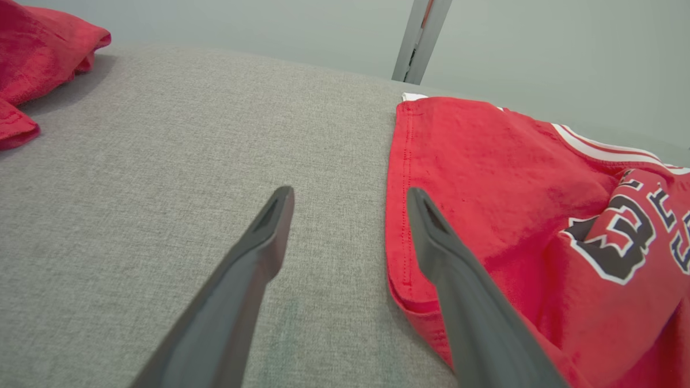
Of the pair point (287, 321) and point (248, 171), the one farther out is point (248, 171).
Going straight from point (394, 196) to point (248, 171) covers 4.2 inches.
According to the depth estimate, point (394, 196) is 8.1 inches from the camera.
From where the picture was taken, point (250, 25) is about 23.0 inches away.
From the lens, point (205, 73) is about 11.6 inches away.
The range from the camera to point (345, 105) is 11.6 inches.
